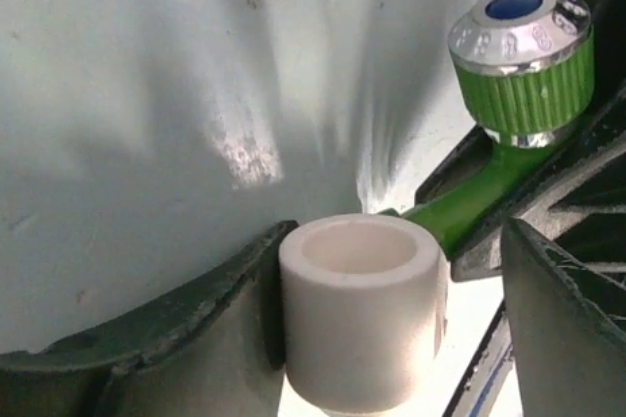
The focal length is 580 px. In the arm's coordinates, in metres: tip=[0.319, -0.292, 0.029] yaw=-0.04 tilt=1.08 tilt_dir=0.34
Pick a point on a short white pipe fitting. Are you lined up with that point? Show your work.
Short white pipe fitting: at (360, 261)
Going straight down, the gripper lands at: (315, 200)
Error right in the image ≈ -0.011 m, ignoring height (the point only appears right of the landing spot because of the viewpoint)
Error up in the image ≈ -0.003 m
Image right, in the arm's axes = (cos(yaw), sin(yaw)) = (cos(-0.04), sin(-0.04)) = (0.999, -0.040)
Image up, in the arm's axes = (-sin(yaw), cos(yaw)) = (0.040, 0.999)
Move = error right · image right + error up · image up = -0.011 · (0.999, -0.040) + (-0.003) · (0.040, 0.999) = (-0.011, -0.003) m
Goal = tip + move = (0.319, -0.292) + (-0.011, -0.003) = (0.308, -0.295) m
Length of the move = √((-0.011)² + (-0.003)²) = 0.011 m
Lined up (within 0.02 m)? 0.011 < 0.02, so yes
